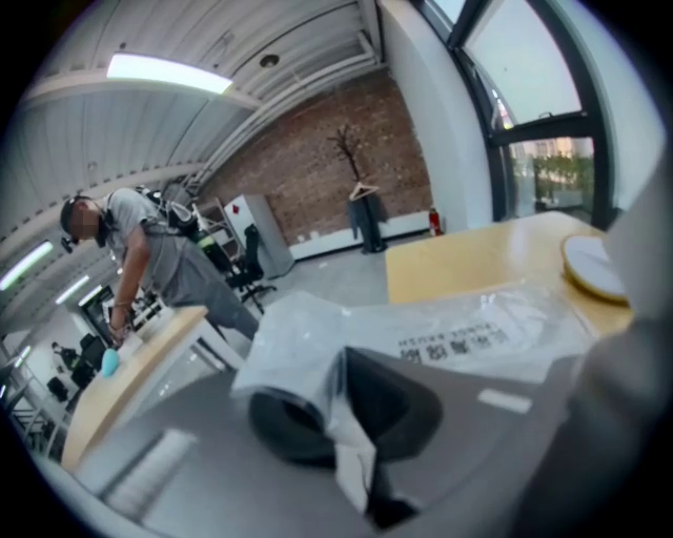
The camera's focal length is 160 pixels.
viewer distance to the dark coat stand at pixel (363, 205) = 2.089 meters
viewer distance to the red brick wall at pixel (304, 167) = 2.263 meters
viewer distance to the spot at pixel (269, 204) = 2.714 meters
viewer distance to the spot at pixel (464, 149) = 0.829 meters
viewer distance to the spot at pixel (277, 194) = 2.597 meters
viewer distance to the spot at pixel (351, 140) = 1.905 meters
